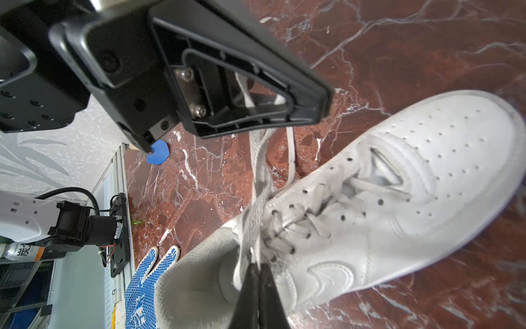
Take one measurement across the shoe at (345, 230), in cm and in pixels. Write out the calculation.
Physical span ~ 9.0 cm
Edges: (311, 173), (377, 284)
Span in the image = sqrt((377 - 311)**2 + (284 - 173)**2) = 129 px
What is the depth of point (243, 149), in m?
0.302
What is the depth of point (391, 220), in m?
0.123
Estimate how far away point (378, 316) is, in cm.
15.6
